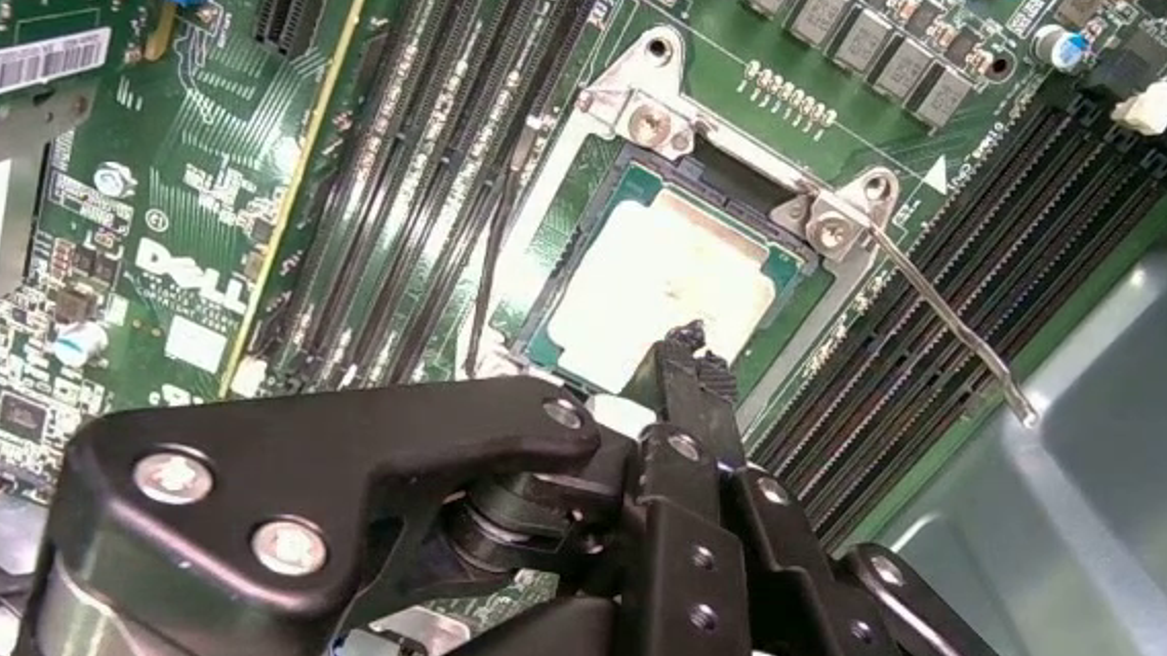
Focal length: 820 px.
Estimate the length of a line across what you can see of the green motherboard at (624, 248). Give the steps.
Real span ≈ 26.0 cm
Endpoints: (25, 248), (1143, 248)
Span in pixels = 1143 - 25 = 1118 px
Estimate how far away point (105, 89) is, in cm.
17.0
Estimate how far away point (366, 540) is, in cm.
7.8
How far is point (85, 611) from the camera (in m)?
0.069
